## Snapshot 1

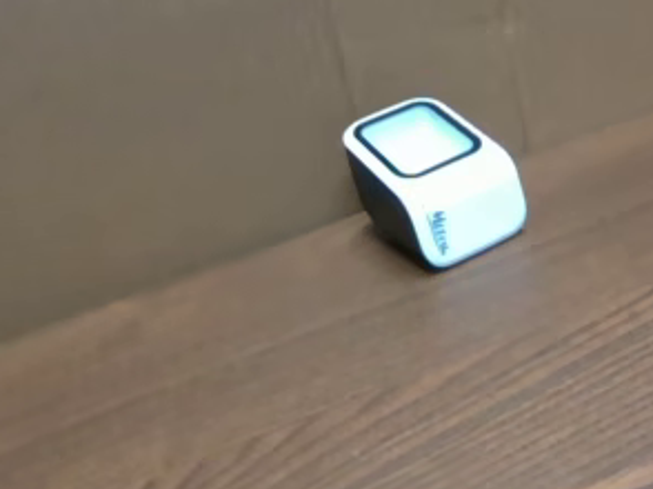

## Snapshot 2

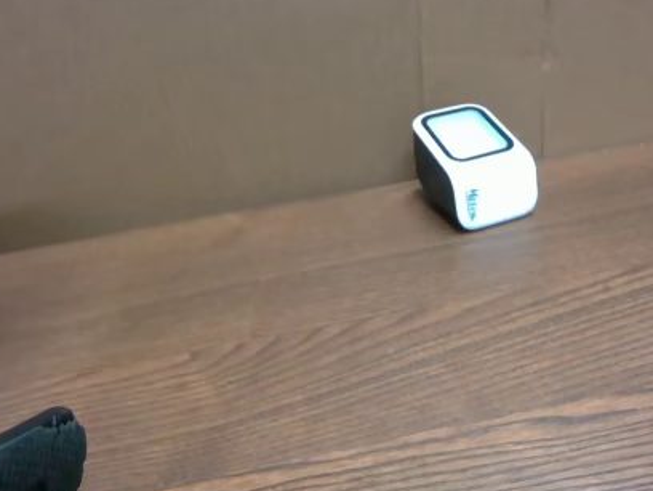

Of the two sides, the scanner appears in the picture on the right.
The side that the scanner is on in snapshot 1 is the right.
